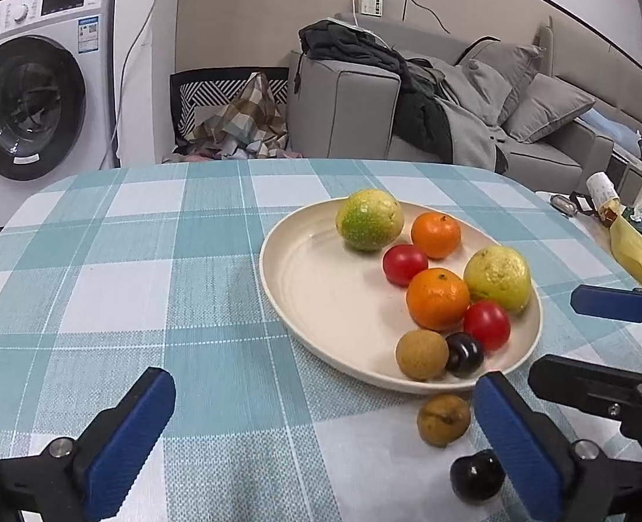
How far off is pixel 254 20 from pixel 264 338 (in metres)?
1.554

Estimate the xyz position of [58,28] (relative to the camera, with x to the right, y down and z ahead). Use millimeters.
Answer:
(-768, -682, 664)

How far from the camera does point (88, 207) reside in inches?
12.02

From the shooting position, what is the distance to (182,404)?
16.2 cm

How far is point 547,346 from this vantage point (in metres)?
0.219

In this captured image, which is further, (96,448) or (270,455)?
(270,455)

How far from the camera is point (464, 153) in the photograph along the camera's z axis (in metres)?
1.001

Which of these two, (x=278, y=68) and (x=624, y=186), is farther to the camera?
(x=278, y=68)

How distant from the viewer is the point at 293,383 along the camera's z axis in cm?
18.2

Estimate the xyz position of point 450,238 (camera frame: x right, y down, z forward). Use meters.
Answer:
(0.102, -0.018, 0.272)

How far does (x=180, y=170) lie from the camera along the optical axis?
1.278 feet

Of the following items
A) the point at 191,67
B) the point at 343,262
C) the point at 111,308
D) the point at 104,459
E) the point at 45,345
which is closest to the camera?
the point at 104,459

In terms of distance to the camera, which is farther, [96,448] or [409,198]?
[409,198]

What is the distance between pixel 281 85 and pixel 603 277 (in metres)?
1.495

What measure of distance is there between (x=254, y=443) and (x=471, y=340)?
0.418 ft

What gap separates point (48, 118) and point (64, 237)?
1.088 m

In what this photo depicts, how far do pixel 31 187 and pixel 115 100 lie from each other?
1.377 feet

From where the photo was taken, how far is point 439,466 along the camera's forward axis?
0.147 m

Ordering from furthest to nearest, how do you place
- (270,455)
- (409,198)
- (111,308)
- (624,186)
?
(624,186) > (409,198) > (111,308) > (270,455)

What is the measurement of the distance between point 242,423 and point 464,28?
1.986 meters

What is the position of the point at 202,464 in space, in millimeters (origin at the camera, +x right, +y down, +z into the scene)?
(-54, 92, 137)

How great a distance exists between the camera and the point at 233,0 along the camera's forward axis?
1.207 metres

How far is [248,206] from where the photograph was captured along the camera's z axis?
334 millimetres
